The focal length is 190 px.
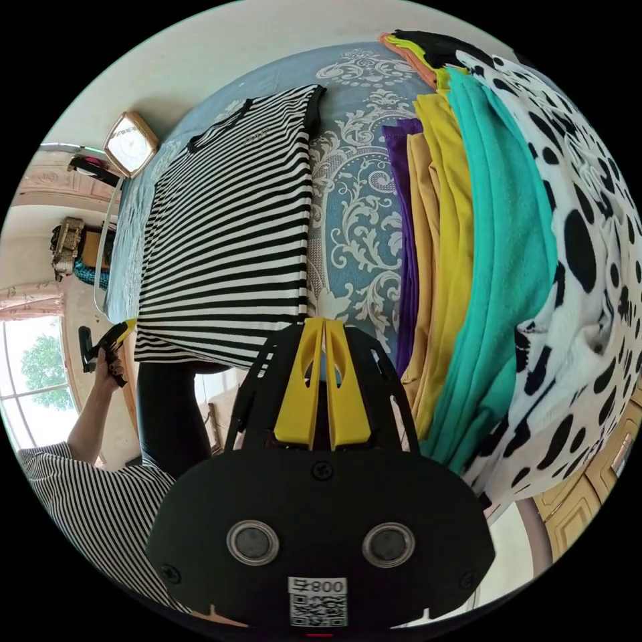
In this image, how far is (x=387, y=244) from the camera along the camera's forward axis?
6.95 inches

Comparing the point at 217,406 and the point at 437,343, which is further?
the point at 217,406

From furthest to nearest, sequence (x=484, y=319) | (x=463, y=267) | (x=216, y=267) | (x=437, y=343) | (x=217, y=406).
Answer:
1. (x=217, y=406)
2. (x=216, y=267)
3. (x=437, y=343)
4. (x=463, y=267)
5. (x=484, y=319)

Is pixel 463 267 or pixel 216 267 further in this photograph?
pixel 216 267

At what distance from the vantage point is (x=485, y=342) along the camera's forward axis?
0.065 metres

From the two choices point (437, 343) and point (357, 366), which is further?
point (437, 343)

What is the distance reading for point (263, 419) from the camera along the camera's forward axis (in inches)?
2.45

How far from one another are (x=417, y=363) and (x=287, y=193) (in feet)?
0.819

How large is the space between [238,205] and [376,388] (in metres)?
0.309

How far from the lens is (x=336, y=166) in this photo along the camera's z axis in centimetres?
18.8

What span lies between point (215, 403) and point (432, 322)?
1.325 m

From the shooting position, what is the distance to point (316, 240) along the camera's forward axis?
201 millimetres

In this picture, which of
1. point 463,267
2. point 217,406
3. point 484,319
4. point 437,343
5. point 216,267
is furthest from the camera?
point 217,406

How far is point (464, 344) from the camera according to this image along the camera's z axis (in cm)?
7.9

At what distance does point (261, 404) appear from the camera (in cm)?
6.7

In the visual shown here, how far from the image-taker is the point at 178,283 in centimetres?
29.6

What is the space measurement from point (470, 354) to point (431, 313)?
0.261ft

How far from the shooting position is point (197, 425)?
369 millimetres

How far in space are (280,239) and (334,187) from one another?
9.3 cm

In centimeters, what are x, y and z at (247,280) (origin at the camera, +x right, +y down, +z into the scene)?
(-10.1, -5.9, 23.3)

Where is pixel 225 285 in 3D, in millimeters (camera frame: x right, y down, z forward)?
(-144, -58, 248)

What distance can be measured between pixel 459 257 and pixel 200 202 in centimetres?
41.8

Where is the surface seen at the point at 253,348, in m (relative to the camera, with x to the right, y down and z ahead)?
(-0.092, 0.030, 0.233)
